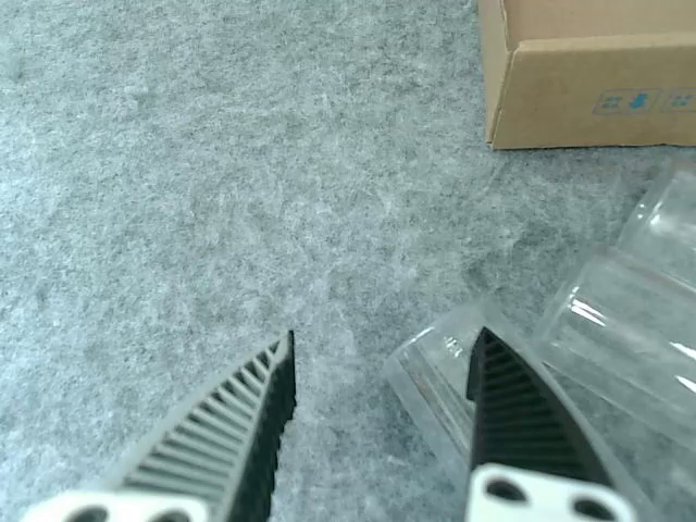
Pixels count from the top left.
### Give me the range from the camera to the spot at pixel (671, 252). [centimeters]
16.1

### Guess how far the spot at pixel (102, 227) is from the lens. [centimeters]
20.8

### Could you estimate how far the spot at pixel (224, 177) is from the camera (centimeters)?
21.3

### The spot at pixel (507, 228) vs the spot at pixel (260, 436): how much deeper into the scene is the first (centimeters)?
9.1

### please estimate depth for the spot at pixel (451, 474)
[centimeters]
15.7

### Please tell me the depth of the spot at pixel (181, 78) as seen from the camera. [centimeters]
23.4

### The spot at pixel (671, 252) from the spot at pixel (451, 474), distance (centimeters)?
10.2

